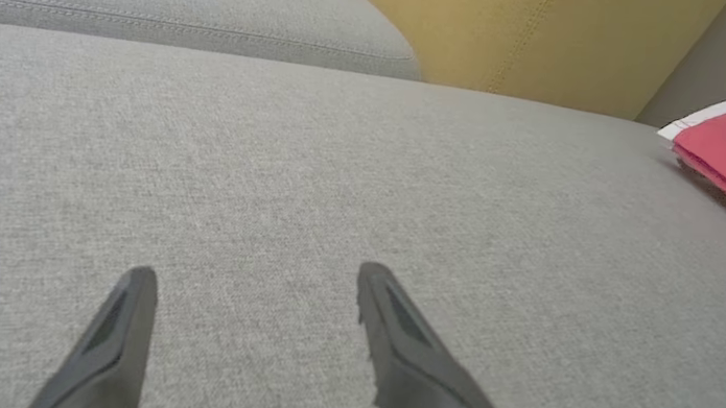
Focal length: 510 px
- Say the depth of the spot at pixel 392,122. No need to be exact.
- 31 centimeters
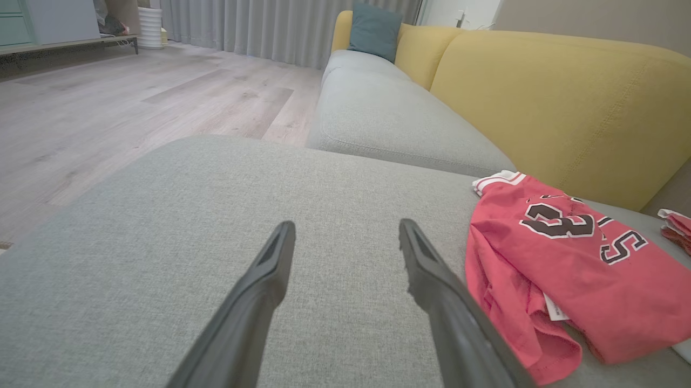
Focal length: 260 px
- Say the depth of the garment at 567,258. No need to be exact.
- 22 centimeters
